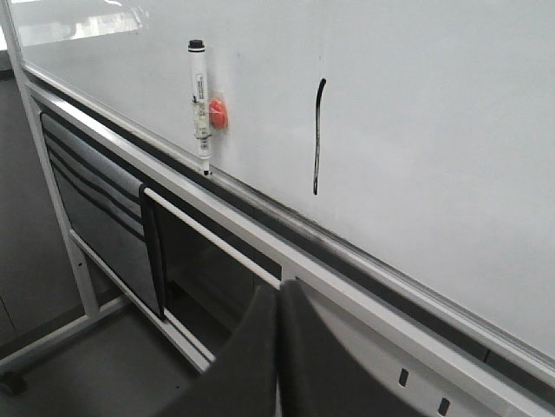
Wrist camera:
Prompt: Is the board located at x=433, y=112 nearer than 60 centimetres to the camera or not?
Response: Yes.

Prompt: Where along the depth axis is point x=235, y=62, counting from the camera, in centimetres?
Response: 38.7 centimetres.

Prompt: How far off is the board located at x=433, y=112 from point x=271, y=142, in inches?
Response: 6.3 inches.

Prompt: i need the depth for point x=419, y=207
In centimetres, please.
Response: 30.0 centimetres.

